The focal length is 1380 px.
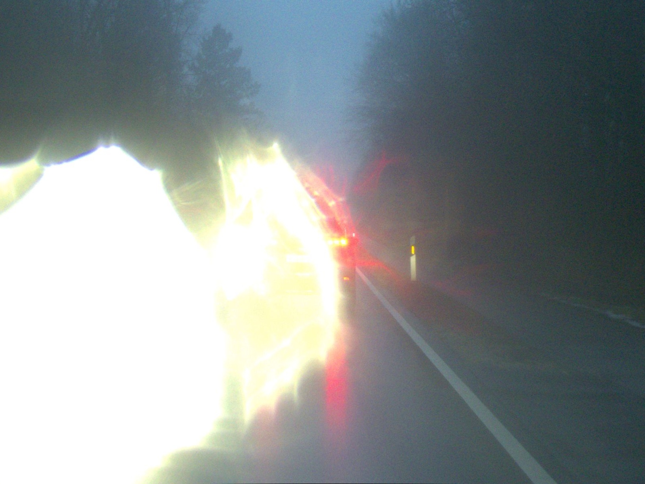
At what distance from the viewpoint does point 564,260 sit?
156 feet

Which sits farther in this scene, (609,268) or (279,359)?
(609,268)

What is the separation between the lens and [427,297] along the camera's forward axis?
26.4m

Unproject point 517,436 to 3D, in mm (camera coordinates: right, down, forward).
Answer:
(1331, 1313, 9418)

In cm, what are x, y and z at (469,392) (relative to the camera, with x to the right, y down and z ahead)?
(127, 129, 1196)

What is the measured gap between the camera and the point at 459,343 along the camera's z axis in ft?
57.5

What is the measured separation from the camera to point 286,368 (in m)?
21.5

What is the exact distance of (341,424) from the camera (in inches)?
841

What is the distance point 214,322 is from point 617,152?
24.2 m

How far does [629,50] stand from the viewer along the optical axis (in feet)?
126

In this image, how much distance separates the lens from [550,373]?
14.2 m

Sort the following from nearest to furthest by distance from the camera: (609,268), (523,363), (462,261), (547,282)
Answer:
1. (523,363)
2. (462,261)
3. (609,268)
4. (547,282)

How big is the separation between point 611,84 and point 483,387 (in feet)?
108

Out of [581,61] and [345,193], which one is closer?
[345,193]

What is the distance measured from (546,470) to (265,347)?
1336cm

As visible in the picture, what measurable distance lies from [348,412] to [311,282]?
2.08 m

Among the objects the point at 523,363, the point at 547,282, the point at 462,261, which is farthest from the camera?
the point at 547,282

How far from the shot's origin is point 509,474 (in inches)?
324

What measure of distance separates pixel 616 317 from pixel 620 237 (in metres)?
14.2

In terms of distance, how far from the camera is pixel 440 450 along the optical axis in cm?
864

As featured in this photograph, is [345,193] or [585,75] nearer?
[345,193]

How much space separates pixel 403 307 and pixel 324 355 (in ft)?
4.69

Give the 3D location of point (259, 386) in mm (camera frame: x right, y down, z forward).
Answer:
(-984, 2230, 21428)
